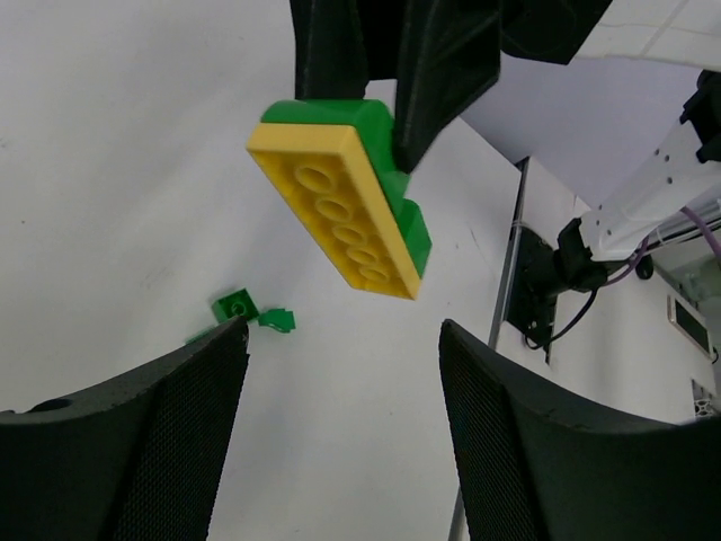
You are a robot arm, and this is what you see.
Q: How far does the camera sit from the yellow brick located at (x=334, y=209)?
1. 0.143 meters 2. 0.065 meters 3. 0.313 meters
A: 1
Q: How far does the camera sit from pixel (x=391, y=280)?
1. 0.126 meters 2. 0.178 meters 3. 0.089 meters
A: 2
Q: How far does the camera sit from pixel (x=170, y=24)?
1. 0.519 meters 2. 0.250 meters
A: 1
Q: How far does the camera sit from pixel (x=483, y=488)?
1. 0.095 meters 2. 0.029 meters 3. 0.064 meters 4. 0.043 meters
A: 1
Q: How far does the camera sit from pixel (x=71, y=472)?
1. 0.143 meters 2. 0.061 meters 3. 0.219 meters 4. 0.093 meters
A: 2
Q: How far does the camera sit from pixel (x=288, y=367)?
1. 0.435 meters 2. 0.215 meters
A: 1
